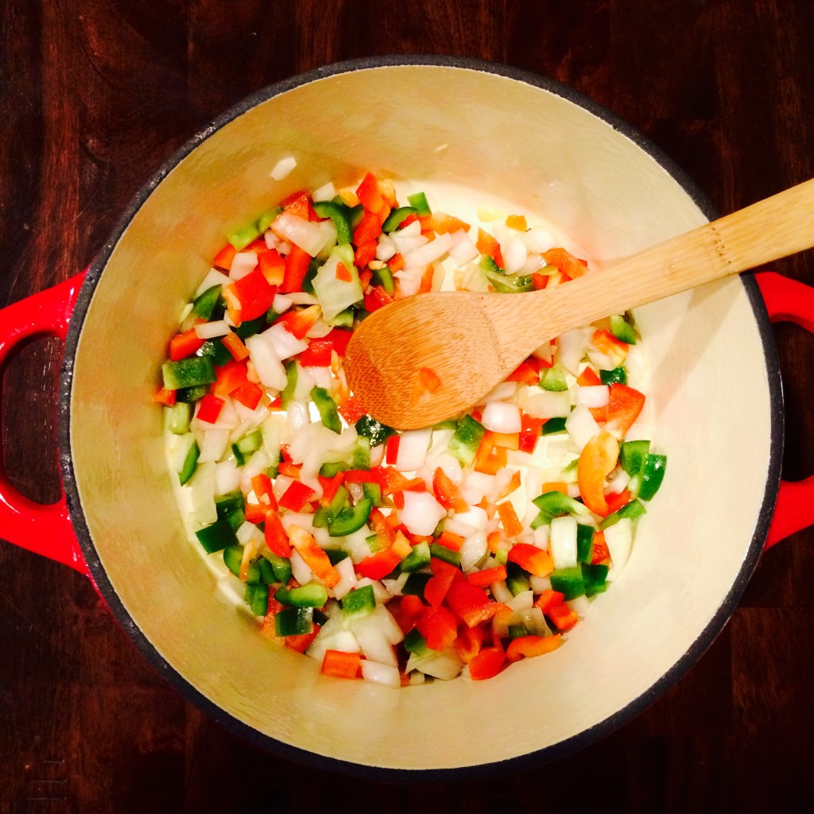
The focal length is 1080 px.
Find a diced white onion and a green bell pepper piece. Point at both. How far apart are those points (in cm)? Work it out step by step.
Diced white onion: at (266, 362), depth ≈ 41.8 cm
Green bell pepper piece: at (188, 372), depth ≈ 41.2 cm
Difference across the image ≈ 2.9 cm
Depth difference = 41.8 - 41.2 = 0.6 cm
Straight-line distance = √(difference across the image² + depth difference²) = √(2.9² + 0.6²) = 3.0 cm
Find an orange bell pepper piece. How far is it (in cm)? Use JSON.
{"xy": [597, 470], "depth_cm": 42.0}
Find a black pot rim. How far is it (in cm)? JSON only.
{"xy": [424, 773], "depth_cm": 35.6}
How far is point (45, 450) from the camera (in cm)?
43.0
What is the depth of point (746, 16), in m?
0.44
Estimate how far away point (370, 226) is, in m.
0.42
